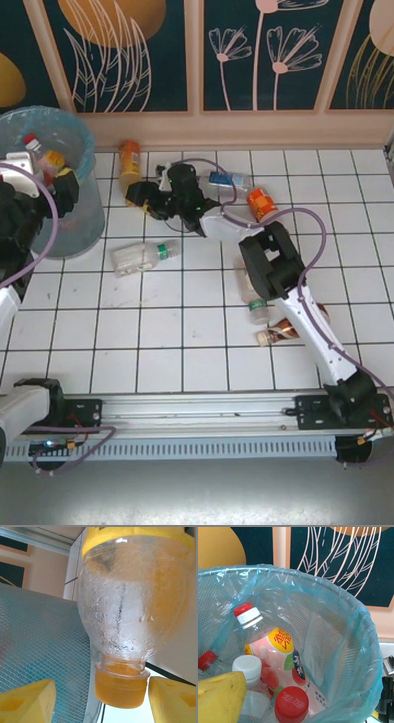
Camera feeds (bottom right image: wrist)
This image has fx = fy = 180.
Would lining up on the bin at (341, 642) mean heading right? yep
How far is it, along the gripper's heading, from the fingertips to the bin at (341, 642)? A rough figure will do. approximately 13 cm
